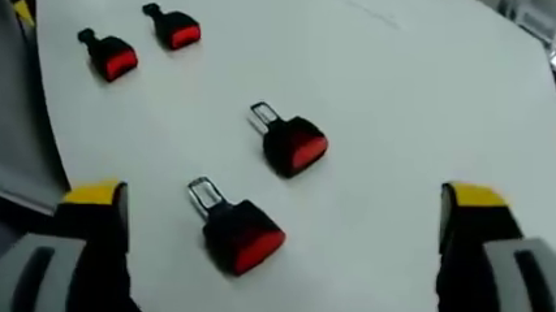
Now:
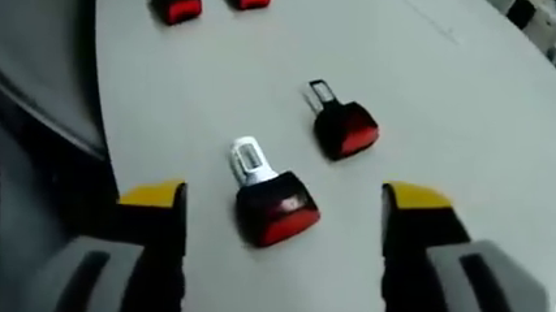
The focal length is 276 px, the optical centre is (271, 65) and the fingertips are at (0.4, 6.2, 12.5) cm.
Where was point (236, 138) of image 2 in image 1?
[191, 178]
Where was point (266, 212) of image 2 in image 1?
[234, 242]
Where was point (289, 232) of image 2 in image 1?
[260, 256]
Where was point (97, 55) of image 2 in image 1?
[51, 122]
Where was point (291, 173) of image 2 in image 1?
[247, 201]
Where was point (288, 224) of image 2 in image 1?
[257, 249]
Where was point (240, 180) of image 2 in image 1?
[203, 216]
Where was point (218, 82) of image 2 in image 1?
[164, 127]
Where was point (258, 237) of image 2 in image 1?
[232, 266]
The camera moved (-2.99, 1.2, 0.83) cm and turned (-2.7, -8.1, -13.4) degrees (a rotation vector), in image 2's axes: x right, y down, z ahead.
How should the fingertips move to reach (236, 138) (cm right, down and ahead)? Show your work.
Match in image 1: (191, 178)
Lens distortion: too large to triangulate
Estimated depth ≈ 23.6 cm
Right of the camera ≈ -3.1 cm
Down from the camera ≈ 6.5 cm
From the fingertips = (right, down, depth) − fingertips = (-3.1, 6.5, 23.6) − (0.4, 6.2, 12.5) = (-3.5, 0.3, 11.1) cm
Between the fingers? no
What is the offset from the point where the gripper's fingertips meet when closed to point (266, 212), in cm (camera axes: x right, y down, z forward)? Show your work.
Match in image 1: (234, 242)
Lens distortion: too large to triangulate
Estimated depth ≈ 16.8 cm
Right of the camera ≈ -0.4 cm
Down from the camera ≈ 10.0 cm
From the fingertips = (right, down, depth) − fingertips = (-0.4, 10.0, 16.8) − (0.4, 6.2, 12.5) = (-0.8, 3.8, 4.3) cm
Between the fingers? no
